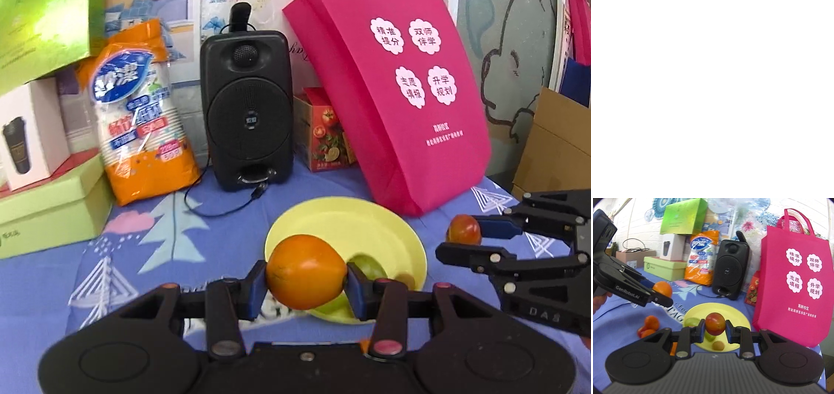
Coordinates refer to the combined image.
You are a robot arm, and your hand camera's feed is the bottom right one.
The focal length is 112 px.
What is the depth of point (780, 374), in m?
0.04
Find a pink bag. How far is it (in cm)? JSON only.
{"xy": [793, 288], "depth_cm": 28.1}
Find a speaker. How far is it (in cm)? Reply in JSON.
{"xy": [730, 268], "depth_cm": 41.1}
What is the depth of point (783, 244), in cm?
31.9
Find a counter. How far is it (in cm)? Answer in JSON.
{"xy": [623, 323], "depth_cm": 22.3}
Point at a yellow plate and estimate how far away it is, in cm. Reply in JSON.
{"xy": [731, 312], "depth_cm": 35.6}
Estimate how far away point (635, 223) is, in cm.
75.7
